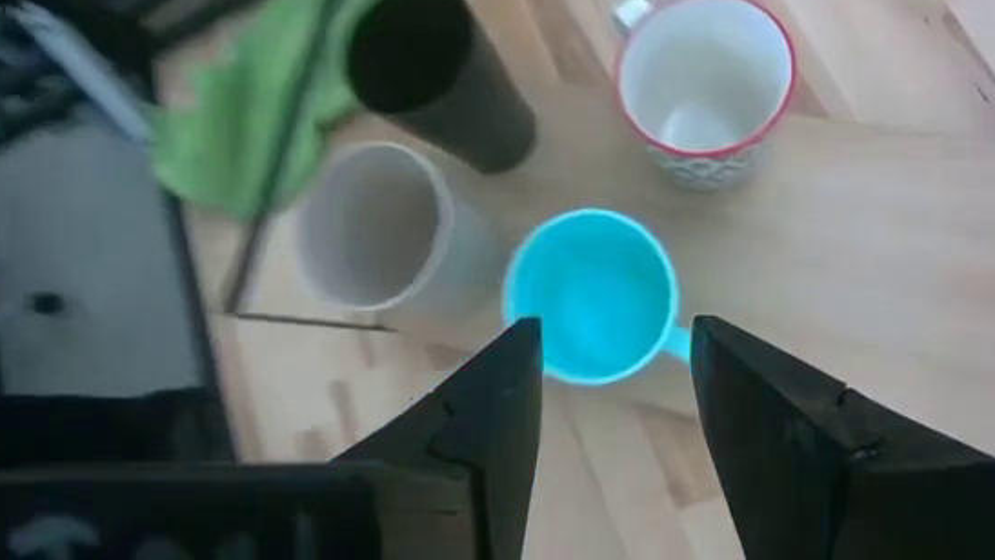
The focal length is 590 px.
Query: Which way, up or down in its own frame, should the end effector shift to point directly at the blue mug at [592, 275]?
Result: Down.
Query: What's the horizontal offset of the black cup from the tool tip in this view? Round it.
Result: Left 0.06 metres.
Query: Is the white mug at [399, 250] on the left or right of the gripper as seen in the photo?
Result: Left.
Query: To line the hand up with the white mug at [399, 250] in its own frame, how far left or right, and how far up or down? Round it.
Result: Left 0.11 metres and down 0.08 metres.
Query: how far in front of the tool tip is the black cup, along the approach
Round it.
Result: About 0.21 metres.
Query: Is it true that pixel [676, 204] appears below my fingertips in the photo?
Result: No.
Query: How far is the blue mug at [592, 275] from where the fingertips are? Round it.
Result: About 0.26 metres.
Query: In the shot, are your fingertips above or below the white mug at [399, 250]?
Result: Below.
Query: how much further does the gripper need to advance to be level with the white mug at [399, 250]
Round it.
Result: About 0.24 metres.
